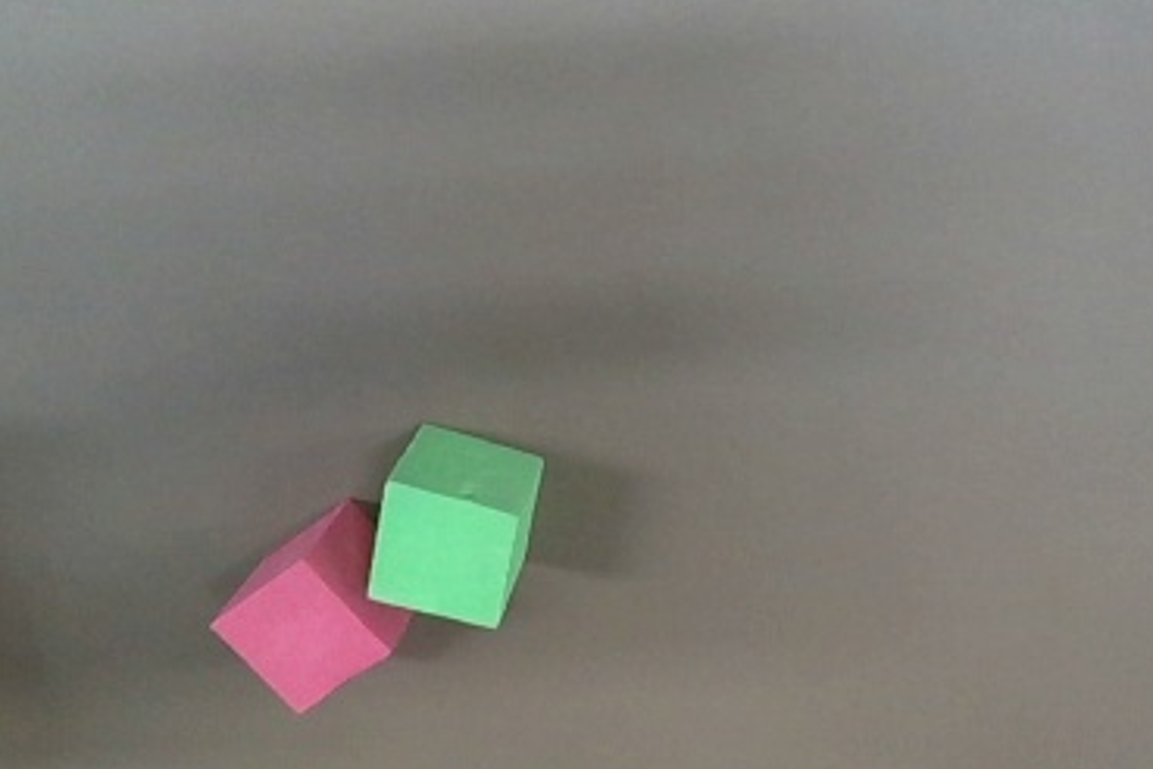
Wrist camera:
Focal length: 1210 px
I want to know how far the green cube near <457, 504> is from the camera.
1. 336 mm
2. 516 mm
2

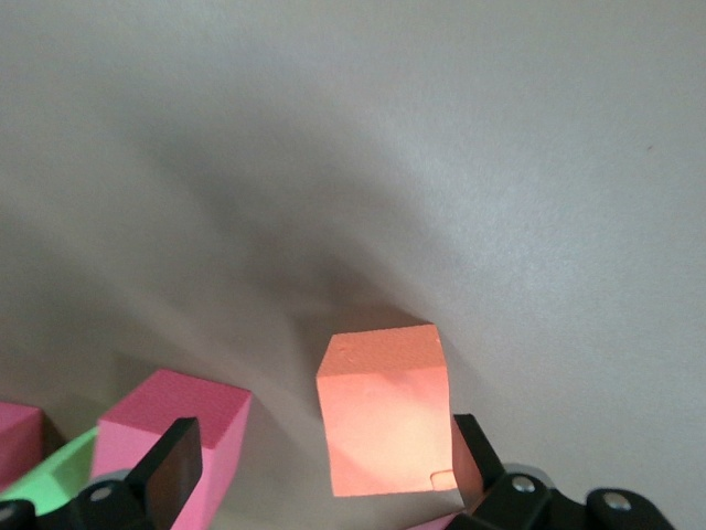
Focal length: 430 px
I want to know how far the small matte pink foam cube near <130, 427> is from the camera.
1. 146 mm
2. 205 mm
2

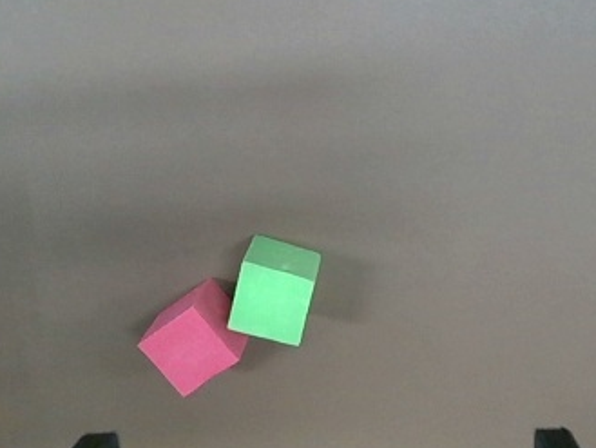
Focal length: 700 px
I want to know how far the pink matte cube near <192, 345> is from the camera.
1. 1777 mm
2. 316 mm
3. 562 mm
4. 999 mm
3

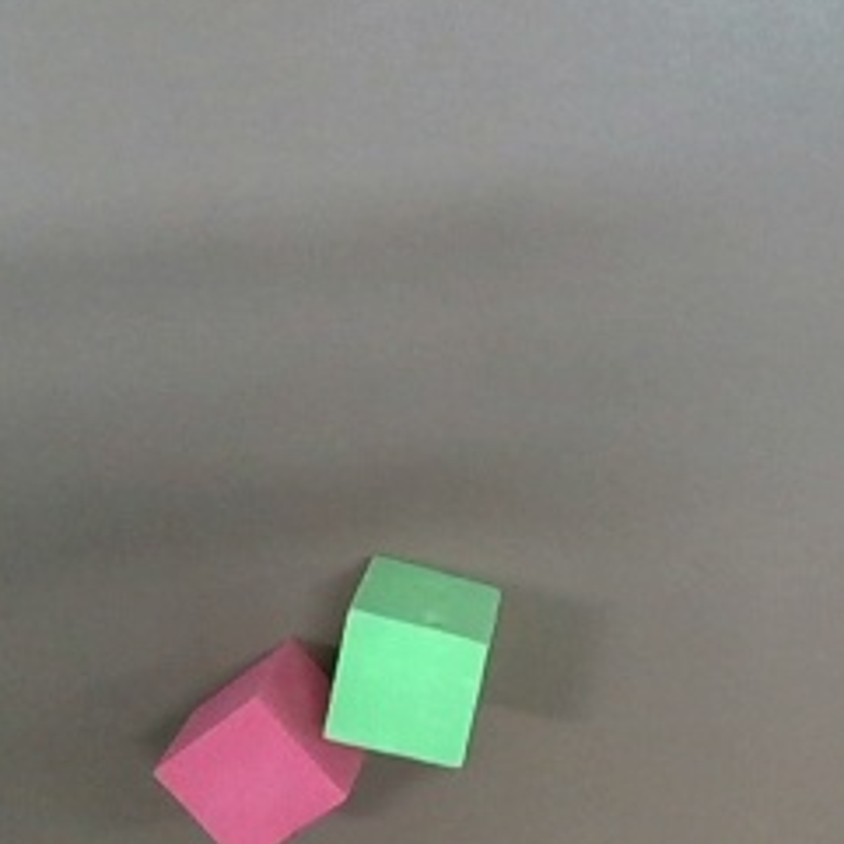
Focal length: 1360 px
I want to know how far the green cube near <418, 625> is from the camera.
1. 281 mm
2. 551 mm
2

